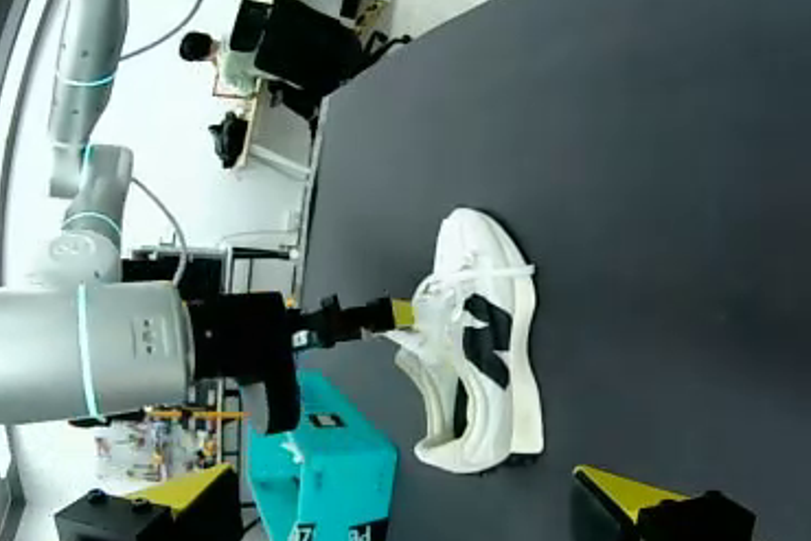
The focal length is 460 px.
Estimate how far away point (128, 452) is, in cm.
313.0
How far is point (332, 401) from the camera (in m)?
0.856
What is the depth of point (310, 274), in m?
1.129
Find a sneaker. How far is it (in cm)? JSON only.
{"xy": [461, 355], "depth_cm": 43.6}
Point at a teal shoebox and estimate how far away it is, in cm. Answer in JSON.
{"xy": [318, 476], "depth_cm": 63.5}
